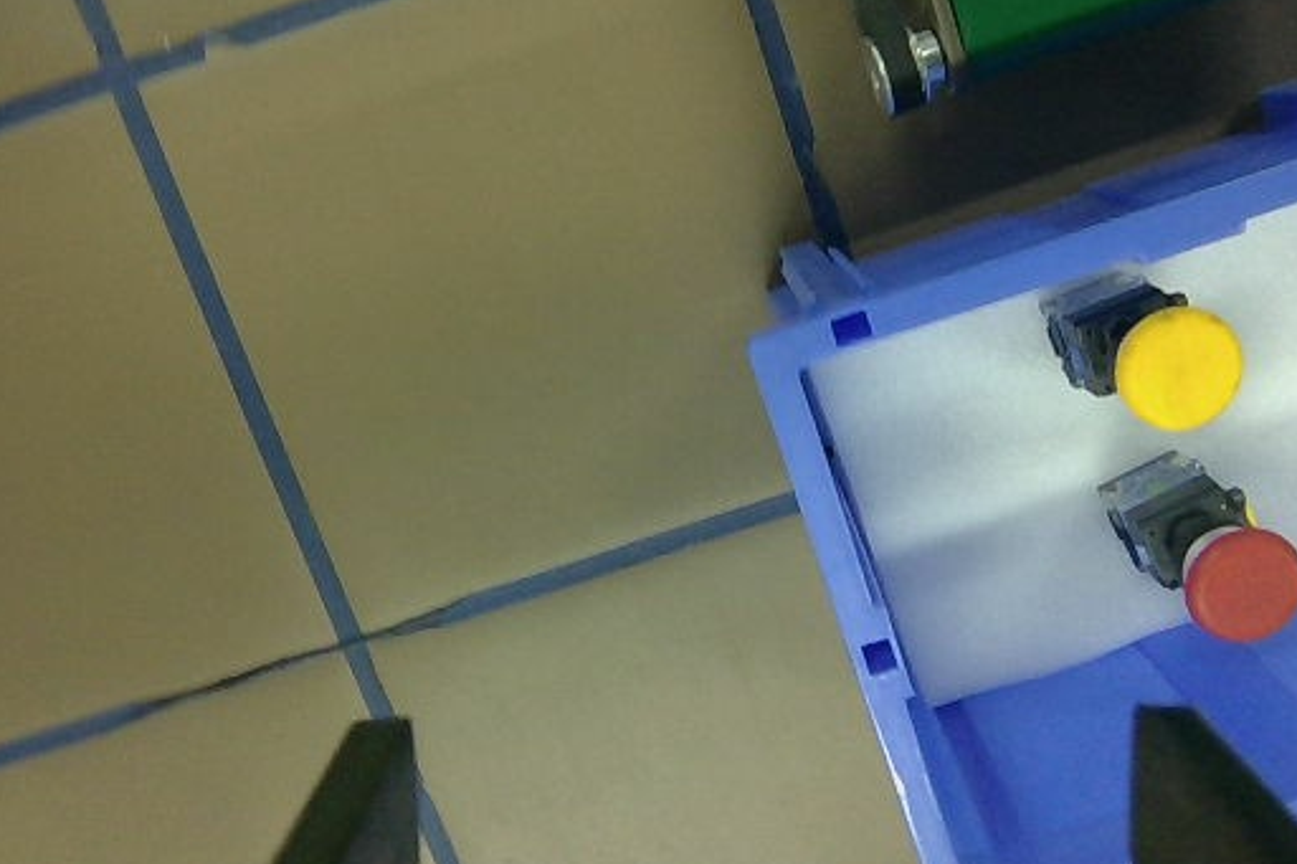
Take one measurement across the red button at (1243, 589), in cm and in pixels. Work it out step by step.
Real span ≈ 3.7 cm
Edges: (1221, 635), (1272, 533)
Span in the image = √((1272 - 1221)² + (635 - 533)²) = 114 px
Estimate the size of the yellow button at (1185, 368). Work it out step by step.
Real span ≈ 3.9 cm
Edges: (1115, 368), (1242, 368)
Span in the image = 1242 - 1115 = 127 px
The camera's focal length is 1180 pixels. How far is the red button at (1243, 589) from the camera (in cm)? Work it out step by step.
Distance = focal length · real span / span in the image = 1180 · 3.7 / 114 = 38.3 cm
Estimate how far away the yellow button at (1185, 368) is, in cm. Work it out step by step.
Distance = focal length · real span / span in the image = 1180 · 3.9 / 127 = 36.2 cm
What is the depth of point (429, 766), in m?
0.50
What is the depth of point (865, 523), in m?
0.45
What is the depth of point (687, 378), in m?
0.47
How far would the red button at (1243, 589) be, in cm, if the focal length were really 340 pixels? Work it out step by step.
Distance = focal length · real span / span in the image = 340 · 3.7 / 114 = 11.0 cm
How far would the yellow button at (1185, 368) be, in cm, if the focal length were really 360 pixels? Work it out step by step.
Distance = focal length · real span / span in the image = 360 · 3.9 / 127 = 11.1 cm
